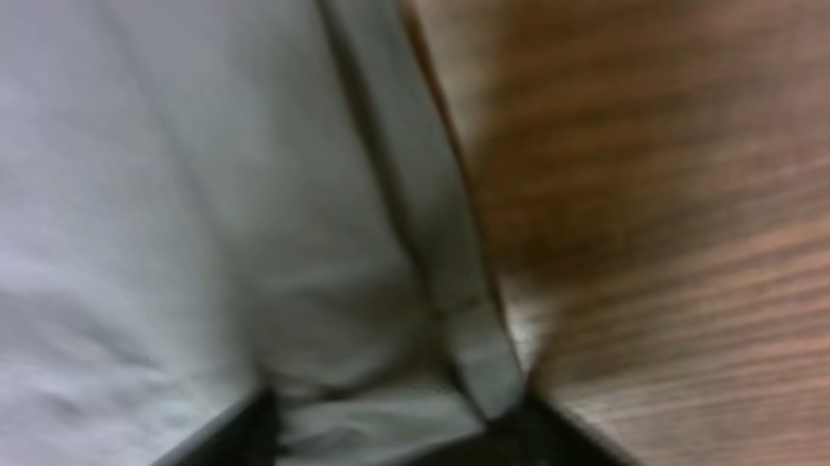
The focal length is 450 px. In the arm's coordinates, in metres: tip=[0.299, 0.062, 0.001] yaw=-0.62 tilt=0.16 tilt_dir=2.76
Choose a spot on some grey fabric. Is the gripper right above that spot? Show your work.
Grey fabric: pixel (189, 269)
Spot straight below the gripper: (402, 388)
Error right in the image ~ -0.046 m
Error up in the image ~ 0.027 m
Image right, in the arm's axes = (cos(yaw), sin(yaw)) = (cos(-0.62), sin(-0.62)) = (0.814, -0.581)
Image up, in the arm's axes = (-sin(yaw), cos(yaw)) = (0.581, 0.814)
Move = error right * image right + error up * image up = -0.046 * (0.814, -0.581) + 0.027 * (0.581, 0.814) = (-0.022, 0.049) m
New position = tip + move = (0.299, 0.062) + (-0.022, 0.049) = (0.277, 0.111) m
Length of the move = sqrt((-0.022)**2 + 0.049**2) = 0.054 m
Lined up (within 0.02 m)? 0.054 >= 0.02, so no
